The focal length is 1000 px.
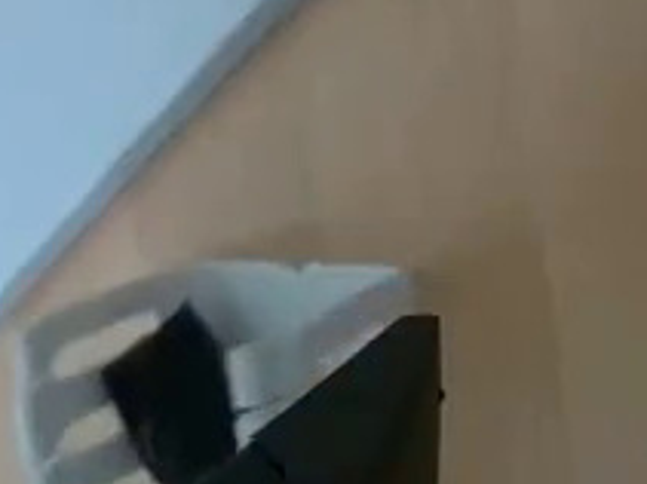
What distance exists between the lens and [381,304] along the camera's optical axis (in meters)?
0.182

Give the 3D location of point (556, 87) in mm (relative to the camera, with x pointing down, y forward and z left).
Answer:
(-25, 155, -37)

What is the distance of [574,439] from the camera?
16.7cm

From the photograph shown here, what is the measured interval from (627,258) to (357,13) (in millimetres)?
63

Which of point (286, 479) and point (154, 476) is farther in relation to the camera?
point (154, 476)

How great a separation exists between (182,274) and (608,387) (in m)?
0.089

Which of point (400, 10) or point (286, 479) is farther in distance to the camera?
point (400, 10)

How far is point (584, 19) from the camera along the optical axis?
15.0 centimetres

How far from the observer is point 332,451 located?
75 millimetres

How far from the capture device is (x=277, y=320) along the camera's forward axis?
7.73 inches

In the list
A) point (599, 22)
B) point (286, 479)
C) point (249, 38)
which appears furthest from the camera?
point (249, 38)

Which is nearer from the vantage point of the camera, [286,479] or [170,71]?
[286,479]

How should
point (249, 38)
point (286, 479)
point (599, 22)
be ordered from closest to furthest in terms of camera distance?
1. point (286, 479)
2. point (599, 22)
3. point (249, 38)

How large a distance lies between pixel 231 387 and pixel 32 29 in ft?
0.273

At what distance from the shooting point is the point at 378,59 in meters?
0.172

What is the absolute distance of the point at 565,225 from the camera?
0.523ft

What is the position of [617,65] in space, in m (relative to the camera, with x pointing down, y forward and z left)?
(-0.027, 0.149, -0.046)

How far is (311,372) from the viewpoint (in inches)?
7.50

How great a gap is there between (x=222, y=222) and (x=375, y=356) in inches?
4.24

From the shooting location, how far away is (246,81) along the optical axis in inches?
7.43

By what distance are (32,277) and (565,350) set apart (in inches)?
4.87

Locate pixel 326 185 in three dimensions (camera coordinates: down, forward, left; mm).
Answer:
(-10, 184, -1)

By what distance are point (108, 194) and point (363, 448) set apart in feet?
0.484
